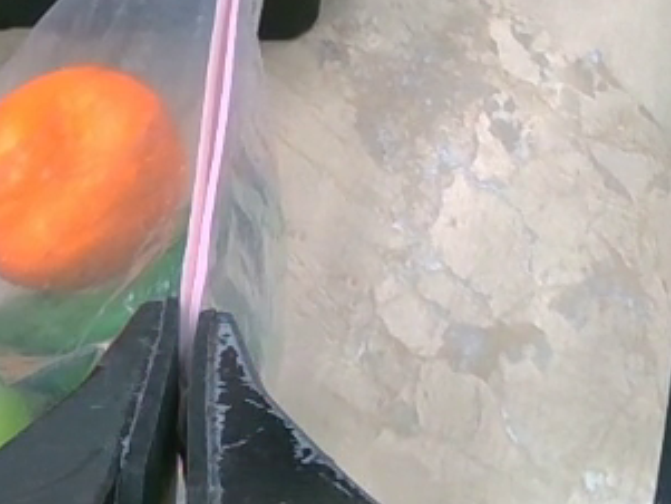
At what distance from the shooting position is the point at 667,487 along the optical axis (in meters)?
0.41

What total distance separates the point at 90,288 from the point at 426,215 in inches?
8.49

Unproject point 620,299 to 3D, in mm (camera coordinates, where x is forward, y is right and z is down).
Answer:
(460, 129, 21)

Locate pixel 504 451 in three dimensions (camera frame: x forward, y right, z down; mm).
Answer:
(418, 69, 82)

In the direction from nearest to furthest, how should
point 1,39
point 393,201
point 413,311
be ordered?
point 413,311
point 393,201
point 1,39

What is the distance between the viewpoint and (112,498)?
0.08m

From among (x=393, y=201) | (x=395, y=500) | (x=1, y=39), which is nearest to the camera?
(x=395, y=500)

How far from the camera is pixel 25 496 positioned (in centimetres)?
7.7

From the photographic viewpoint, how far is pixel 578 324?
17.76 inches

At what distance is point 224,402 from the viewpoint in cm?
10.3

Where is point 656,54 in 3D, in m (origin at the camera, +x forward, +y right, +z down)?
(0.542, 0.175, -0.110)

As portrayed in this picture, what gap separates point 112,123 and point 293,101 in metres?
0.21

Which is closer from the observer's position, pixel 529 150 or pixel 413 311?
pixel 413 311

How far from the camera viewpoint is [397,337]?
0.45 meters

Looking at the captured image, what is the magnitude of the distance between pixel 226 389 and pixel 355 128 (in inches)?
16.11

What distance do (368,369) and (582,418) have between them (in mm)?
92

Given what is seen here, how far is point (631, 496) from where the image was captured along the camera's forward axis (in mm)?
411

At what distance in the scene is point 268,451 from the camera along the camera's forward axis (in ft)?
0.30

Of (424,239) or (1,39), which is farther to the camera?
(1,39)

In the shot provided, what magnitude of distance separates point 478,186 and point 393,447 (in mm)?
144

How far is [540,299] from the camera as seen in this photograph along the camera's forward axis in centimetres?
45.8

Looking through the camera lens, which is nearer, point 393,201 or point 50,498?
point 50,498

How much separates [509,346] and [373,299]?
0.06 meters
